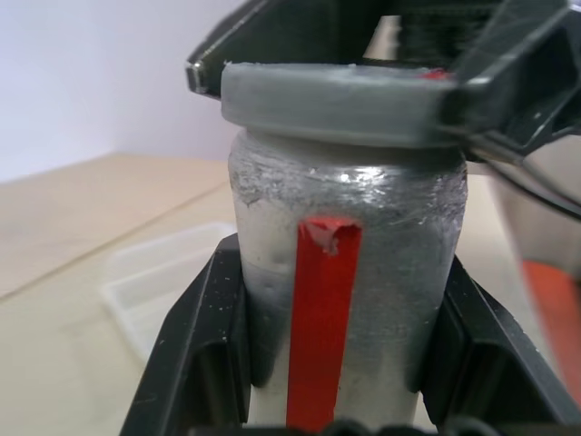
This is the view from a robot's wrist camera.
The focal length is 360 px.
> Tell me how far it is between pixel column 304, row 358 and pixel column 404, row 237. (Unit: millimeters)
28 millimeters.
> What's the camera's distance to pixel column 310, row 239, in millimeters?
56 millimeters.
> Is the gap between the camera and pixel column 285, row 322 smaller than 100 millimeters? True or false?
True.
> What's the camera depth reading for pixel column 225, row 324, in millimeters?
60 millimeters.
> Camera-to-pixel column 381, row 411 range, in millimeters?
70 millimeters.
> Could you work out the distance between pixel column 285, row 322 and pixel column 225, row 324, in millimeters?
11 millimeters.
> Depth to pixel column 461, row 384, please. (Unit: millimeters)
61 millimeters.
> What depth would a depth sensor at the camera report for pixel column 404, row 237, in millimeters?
56 millimeters.
